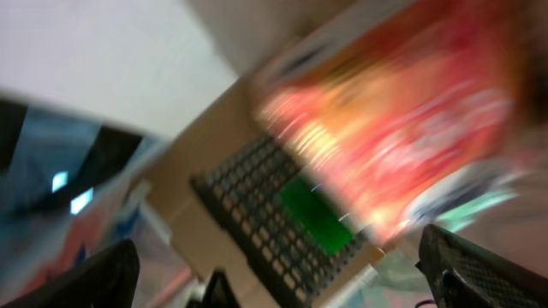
Distance of pixel <160, 237> from the lens?
[A] 21.8 inches
[B] 81.1 inches
[C] 42.1 inches
[D] 11.3 inches
=> [C]
What's the straight distance from pixel <51, 274> over to pixel <526, 146>?
[A] 11.9 inches
[B] 20.0 inches
[C] 57.0 inches
[D] 33.8 inches
=> [C]
need distance pixel <206, 109> to pixel <147, 158>
[A] 12.8 inches
[B] 8.7 inches
[C] 19.0 inches
=> [A]
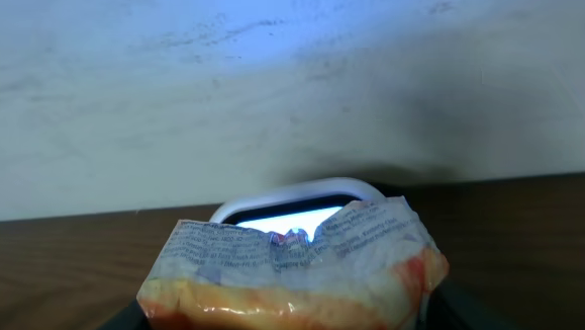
Distance of pixel <53, 241> from the lens?
[A] 12.1 inches
[B] 21.2 inches
=> [A]
What's the straight distance from pixel <362, 143> over to pixel <51, 175>?
[A] 14.2 inches
[B] 10.0 inches
[C] 7.0 inches
=> [B]
need distance pixel <405, 188> to pixel <53, 241>
[A] 12.8 inches
[B] 20.6 inches
=> [A]
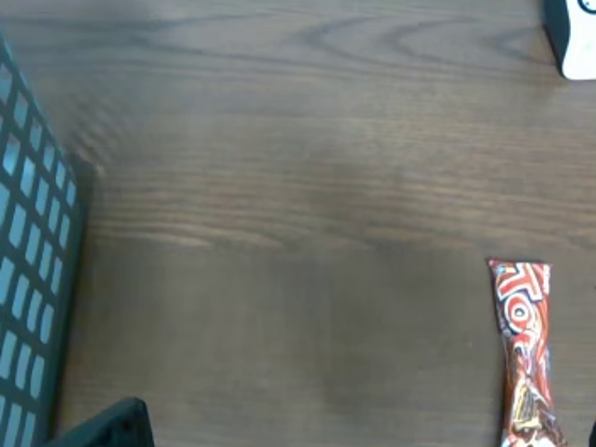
Distance of pixel <588, 14> from the lens?
[A] 77.3 inches
[B] 19.0 inches
[C] 30.3 inches
[D] 48.4 inches
=> [B]
What's the straight distance from pixel <90, 188> over to pixel <507, 268>?
[A] 4.9 inches
[B] 14.3 inches
[C] 8.4 inches
=> [B]
need distance pixel <432, 190> to pixel <507, 232>
[A] 1.8 inches
[B] 2.9 inches
[C] 1.0 inches
=> [B]
